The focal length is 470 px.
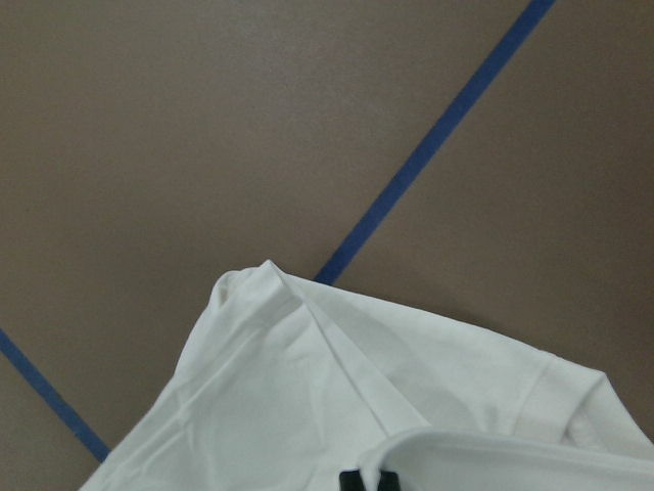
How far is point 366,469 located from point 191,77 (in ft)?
0.804

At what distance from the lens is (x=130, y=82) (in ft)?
1.004

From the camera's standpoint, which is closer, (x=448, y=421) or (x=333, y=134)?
(x=448, y=421)

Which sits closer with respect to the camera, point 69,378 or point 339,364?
point 339,364

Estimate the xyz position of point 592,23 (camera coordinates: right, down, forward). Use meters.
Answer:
(0.137, -0.114, 0.244)

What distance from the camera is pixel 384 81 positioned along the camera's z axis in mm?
261

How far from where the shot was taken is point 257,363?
0.262m

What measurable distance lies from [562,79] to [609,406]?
163 mm

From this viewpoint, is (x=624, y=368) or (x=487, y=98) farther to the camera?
(x=487, y=98)

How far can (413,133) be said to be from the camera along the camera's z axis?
0.830ft

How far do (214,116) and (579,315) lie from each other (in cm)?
22.7

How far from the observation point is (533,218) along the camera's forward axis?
23.1 centimetres

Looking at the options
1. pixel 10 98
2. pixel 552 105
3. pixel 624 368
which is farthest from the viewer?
pixel 10 98

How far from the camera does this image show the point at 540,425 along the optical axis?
8.83 inches

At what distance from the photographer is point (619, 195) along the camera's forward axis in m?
0.229

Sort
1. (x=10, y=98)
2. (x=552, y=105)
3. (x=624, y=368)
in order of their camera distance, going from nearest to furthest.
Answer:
(x=624, y=368) → (x=552, y=105) → (x=10, y=98)

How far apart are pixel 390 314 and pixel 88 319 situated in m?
0.188

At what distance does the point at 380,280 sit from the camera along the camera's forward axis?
0.249 metres

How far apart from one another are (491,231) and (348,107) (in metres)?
0.102

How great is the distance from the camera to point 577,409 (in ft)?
0.727

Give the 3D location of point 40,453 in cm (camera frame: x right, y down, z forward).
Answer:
(-17.8, 12.9, 29.0)

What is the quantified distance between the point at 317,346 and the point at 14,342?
0.204 m

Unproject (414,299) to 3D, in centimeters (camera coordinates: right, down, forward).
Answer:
(4.4, 2.8, 24.3)
